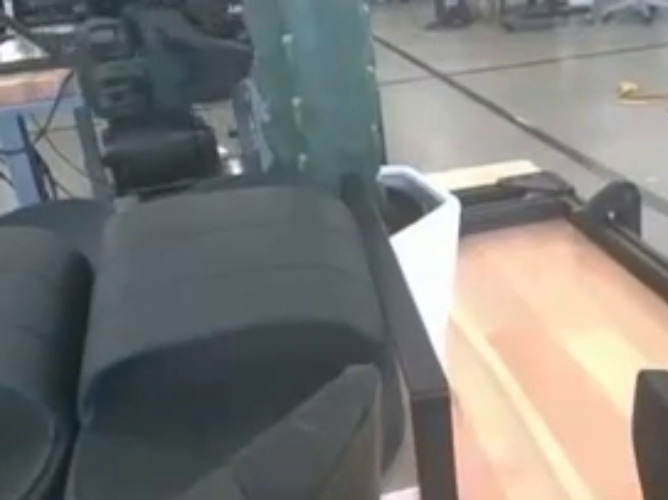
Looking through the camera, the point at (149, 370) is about 22.3 cm away.
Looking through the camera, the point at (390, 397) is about 22.7 cm away.
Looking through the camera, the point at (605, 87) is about 496.8 cm away.
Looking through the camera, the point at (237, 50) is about 52.1 cm away.
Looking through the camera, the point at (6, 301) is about 24.0 cm away.
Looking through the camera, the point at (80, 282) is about 26.5 cm away.
